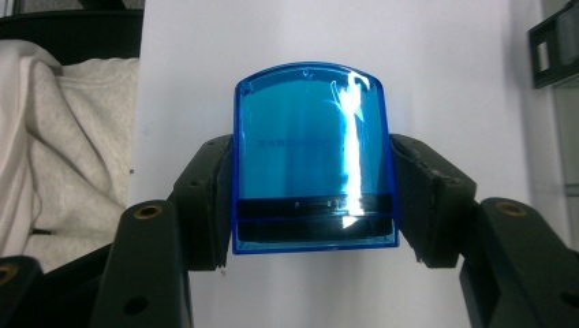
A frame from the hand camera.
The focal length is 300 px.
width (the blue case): 48 millimeters
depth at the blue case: 88 millimeters
